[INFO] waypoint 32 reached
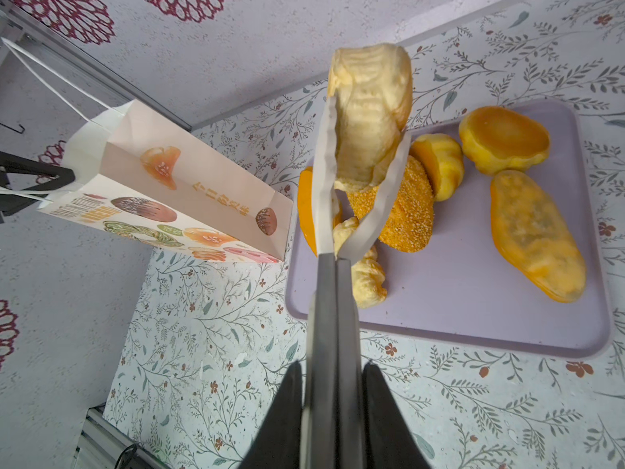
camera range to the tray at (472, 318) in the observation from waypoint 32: 286 mm
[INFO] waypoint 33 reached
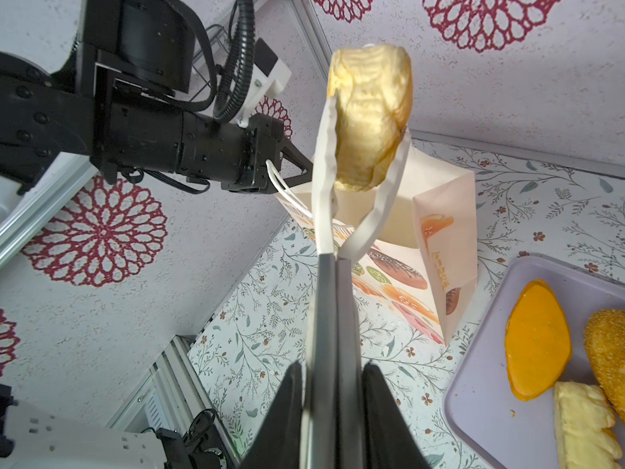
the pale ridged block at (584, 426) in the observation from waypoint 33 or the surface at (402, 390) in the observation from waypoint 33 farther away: The surface at (402, 390) in the observation from waypoint 33
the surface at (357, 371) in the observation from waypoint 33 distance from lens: 77 mm
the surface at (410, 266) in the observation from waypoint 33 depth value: 247 mm
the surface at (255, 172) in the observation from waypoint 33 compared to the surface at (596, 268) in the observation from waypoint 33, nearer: The surface at (255, 172) in the observation from waypoint 33
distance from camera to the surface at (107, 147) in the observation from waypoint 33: 206 mm
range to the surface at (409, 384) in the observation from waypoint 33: 402 mm
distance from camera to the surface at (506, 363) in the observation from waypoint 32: 261 mm
